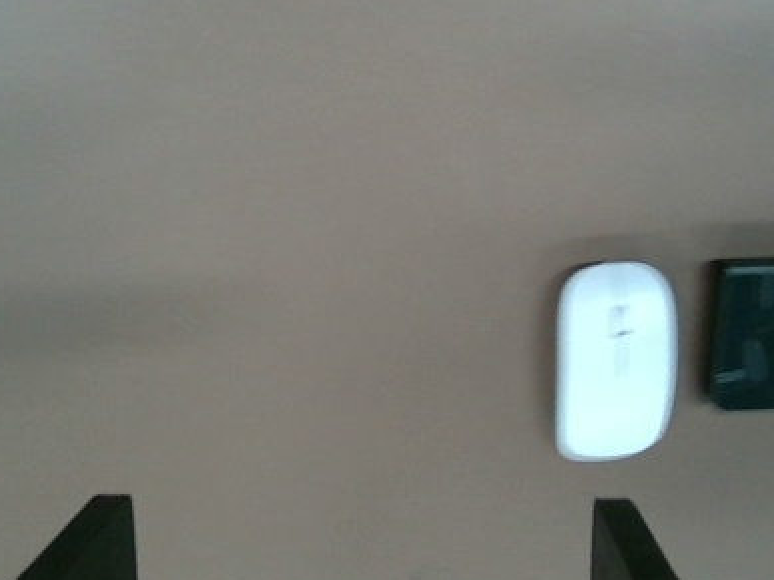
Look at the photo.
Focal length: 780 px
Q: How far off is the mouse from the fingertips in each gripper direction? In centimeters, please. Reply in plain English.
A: 11.3 centimetres to the right, 0.6 centimetres up and 22.8 centimetres forward to reach the mouse.
